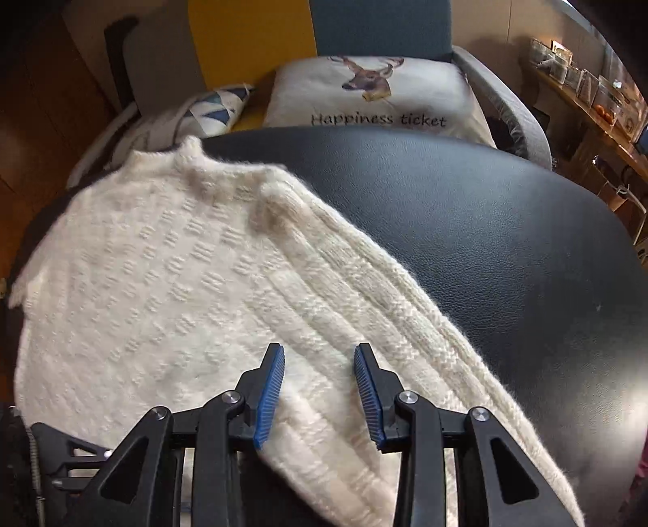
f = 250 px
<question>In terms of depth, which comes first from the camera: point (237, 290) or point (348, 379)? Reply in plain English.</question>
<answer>Should be point (348, 379).</answer>
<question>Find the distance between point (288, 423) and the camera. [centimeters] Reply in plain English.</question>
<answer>That's 11.4 centimeters.</answer>
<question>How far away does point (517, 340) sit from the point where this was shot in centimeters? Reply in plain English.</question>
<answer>That's 12.7 centimeters.</answer>
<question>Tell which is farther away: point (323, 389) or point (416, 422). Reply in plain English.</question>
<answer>Point (323, 389).</answer>
